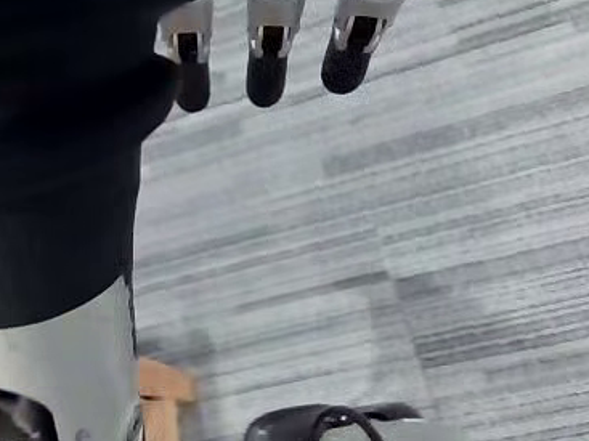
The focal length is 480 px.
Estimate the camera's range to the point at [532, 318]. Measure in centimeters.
approximately 61.7 centimeters

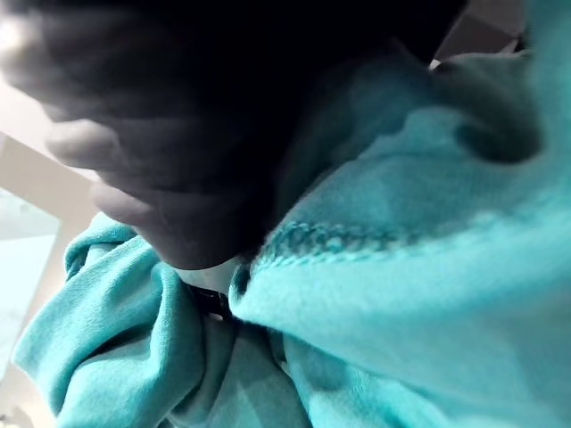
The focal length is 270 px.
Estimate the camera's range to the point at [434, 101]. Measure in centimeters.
approximately 5.4 centimeters

